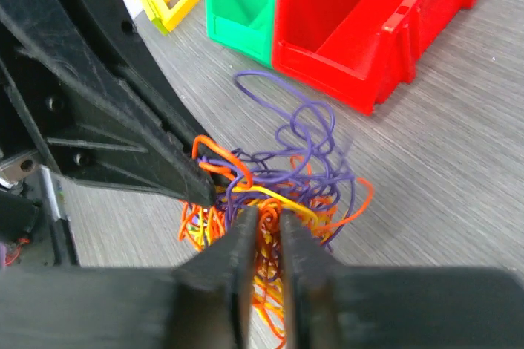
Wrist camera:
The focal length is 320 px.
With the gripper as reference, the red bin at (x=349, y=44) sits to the right.
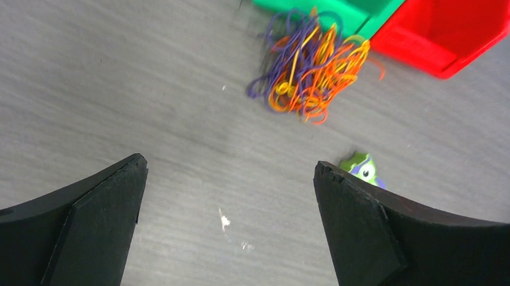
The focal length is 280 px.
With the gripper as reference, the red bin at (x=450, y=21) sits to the right.
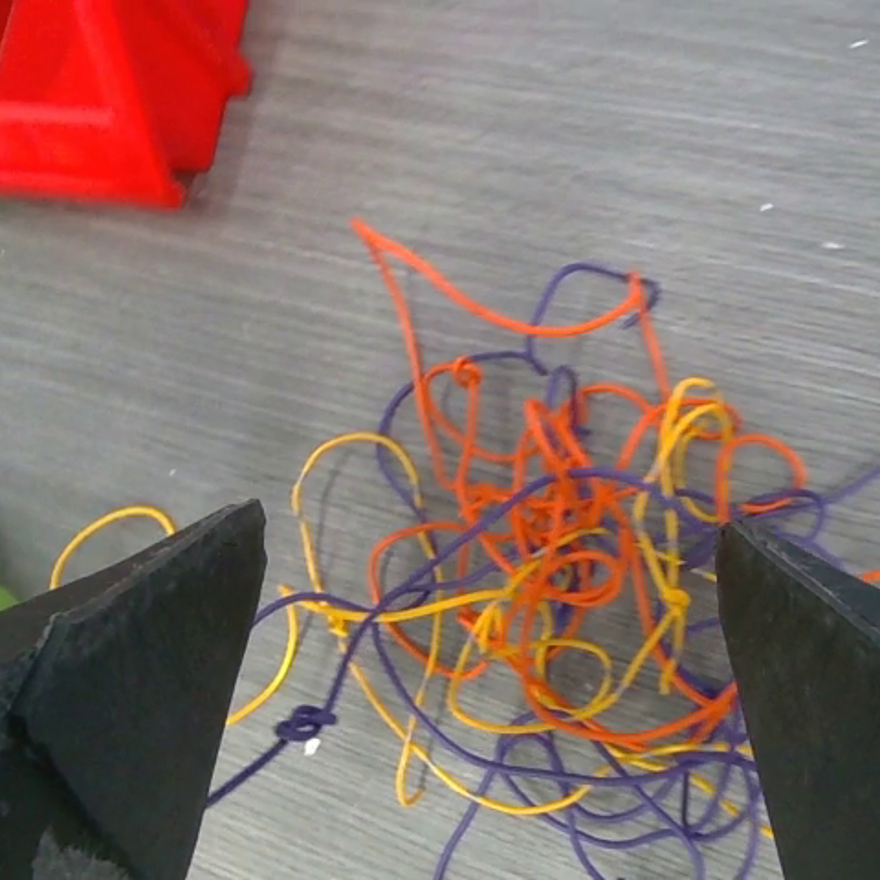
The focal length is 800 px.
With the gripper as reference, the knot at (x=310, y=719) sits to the left.
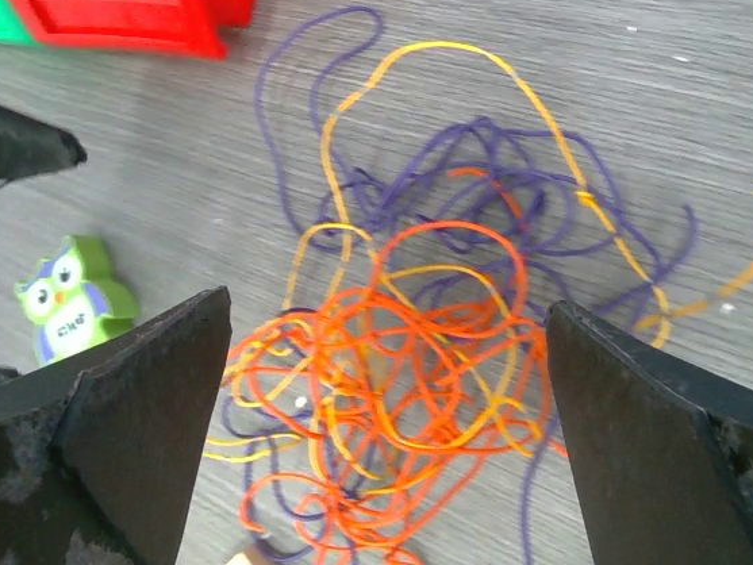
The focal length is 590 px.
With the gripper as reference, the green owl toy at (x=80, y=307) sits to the left.
